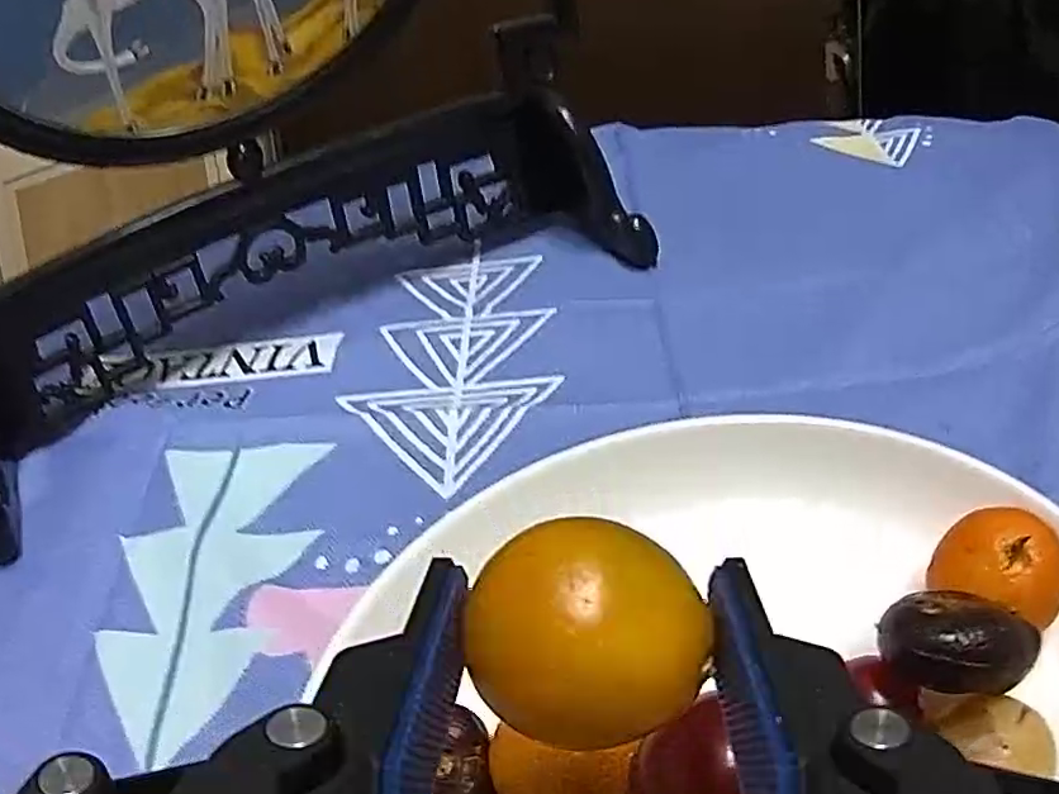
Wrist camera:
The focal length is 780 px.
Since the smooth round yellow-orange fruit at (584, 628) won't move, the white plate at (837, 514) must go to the left in the image to meet it.
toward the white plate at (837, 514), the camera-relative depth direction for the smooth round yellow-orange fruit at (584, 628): farther
